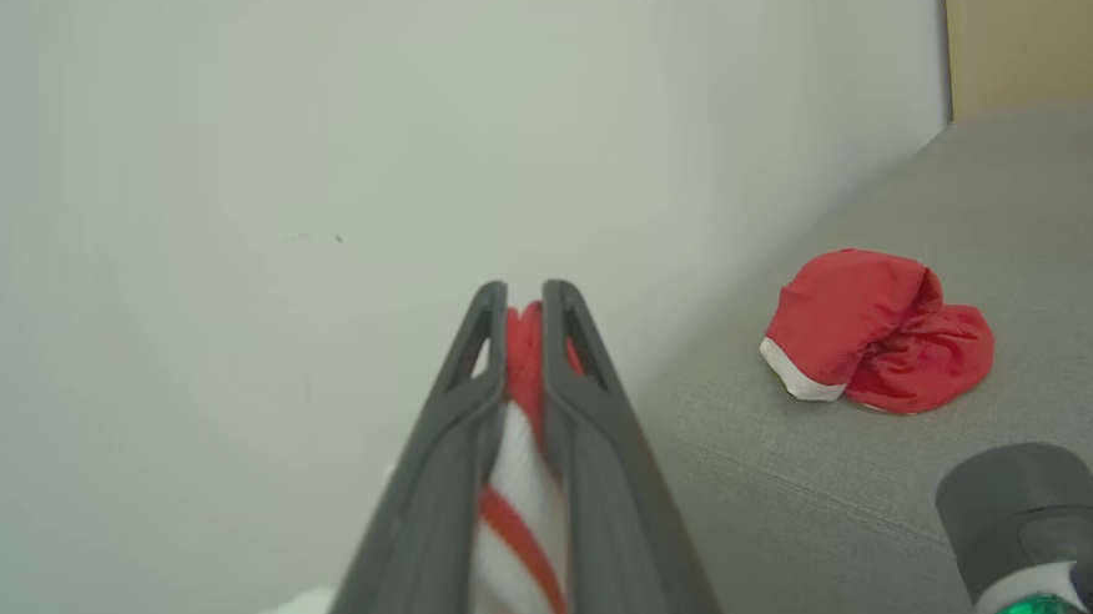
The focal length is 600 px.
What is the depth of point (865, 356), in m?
0.525
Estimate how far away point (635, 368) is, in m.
0.846
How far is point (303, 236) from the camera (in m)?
0.557
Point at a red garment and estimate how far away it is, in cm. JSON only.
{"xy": [870, 338], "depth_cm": 49.2}
